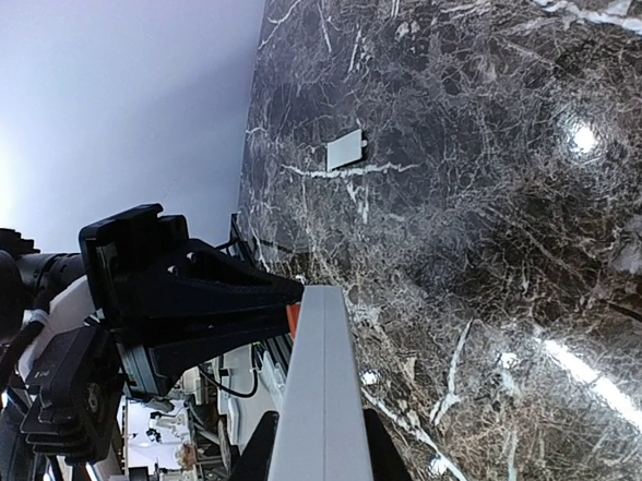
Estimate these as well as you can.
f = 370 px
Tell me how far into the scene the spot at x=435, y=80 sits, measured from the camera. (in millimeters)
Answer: The camera is 199 mm from the spot at x=435, y=80.
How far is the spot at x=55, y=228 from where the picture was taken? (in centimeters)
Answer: Close to 65.3 cm.
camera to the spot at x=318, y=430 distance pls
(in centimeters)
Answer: 7.2 cm, roughly.
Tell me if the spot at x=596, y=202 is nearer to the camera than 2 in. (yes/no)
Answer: No.
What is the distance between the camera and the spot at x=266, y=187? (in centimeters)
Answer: Close to 53.5 cm.
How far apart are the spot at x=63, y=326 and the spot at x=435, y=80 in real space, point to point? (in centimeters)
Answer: roughly 23.1 cm
